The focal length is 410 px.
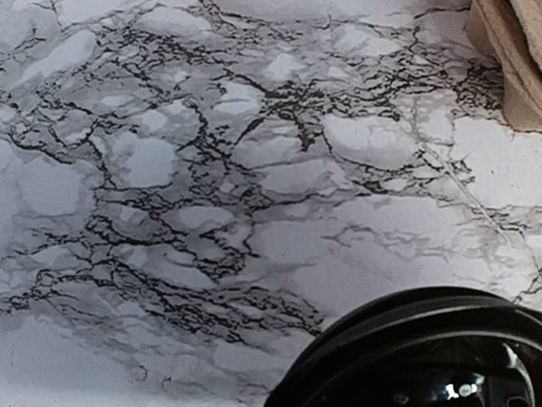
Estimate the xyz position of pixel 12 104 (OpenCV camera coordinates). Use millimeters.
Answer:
(-120, -48, 162)

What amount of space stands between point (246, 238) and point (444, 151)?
9.1 cm

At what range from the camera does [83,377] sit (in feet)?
0.460

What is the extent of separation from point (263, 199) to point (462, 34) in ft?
0.428

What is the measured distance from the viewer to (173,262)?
0.151 metres

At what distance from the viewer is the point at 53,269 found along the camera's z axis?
148 millimetres

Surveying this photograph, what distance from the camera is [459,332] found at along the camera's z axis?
0.076 meters

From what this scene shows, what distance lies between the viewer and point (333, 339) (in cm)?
8.3

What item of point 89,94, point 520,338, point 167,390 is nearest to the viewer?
point 520,338

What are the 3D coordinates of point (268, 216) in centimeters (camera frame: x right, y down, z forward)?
(-0.1, 0.5, 15.5)

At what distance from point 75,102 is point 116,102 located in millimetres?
20

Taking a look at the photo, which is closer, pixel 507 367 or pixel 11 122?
pixel 507 367

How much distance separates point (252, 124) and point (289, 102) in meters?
0.018

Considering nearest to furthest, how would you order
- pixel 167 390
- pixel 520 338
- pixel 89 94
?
1. pixel 520 338
2. pixel 167 390
3. pixel 89 94

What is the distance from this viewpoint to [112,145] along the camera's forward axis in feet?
0.521

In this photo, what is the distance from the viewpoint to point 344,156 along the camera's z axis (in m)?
0.161

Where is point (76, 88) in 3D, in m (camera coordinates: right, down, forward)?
(-0.086, -0.052, 0.164)

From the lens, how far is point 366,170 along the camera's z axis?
0.526 ft

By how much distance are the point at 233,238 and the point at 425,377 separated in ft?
0.297

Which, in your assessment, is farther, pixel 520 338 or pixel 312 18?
pixel 312 18

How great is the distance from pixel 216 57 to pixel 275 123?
0.040 m

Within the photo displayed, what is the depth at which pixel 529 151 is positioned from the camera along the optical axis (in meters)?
0.166

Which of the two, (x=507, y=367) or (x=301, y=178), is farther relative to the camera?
(x=301, y=178)
